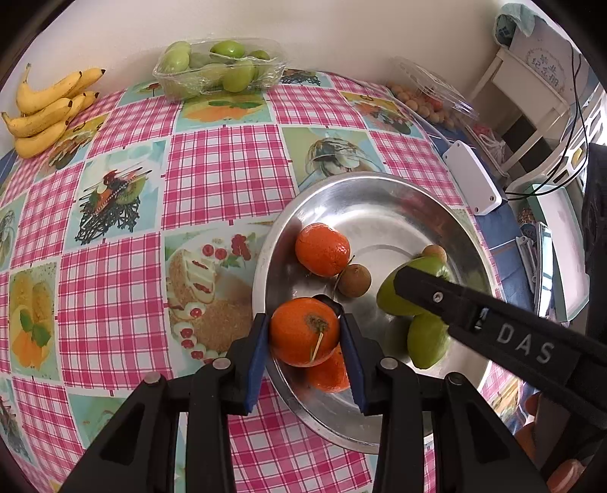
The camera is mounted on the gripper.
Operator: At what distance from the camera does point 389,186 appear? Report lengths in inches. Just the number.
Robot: 8.0
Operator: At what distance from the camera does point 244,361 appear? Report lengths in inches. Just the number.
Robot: 3.2
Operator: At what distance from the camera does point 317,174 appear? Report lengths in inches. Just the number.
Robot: 8.9
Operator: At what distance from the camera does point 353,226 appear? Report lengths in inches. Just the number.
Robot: 8.1
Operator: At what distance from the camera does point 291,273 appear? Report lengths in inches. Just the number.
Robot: 6.8
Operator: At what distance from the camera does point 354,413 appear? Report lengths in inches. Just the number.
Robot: 5.7
